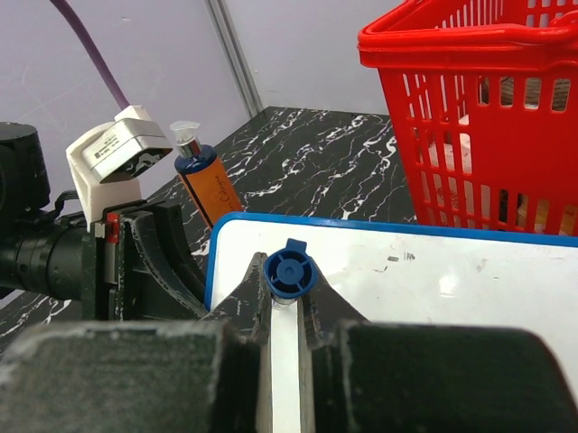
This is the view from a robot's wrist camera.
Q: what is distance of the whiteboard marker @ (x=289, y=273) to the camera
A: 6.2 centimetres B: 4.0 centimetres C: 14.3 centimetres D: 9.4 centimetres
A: D
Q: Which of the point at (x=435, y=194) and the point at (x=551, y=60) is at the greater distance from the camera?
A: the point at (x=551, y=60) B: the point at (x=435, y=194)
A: B
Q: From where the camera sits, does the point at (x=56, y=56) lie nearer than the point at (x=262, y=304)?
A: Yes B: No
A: B
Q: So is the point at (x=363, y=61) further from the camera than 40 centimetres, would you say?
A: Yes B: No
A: B
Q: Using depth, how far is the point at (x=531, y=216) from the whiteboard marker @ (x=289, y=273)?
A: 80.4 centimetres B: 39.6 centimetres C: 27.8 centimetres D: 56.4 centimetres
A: C
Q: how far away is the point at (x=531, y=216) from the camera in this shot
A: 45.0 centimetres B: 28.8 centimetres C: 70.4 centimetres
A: B
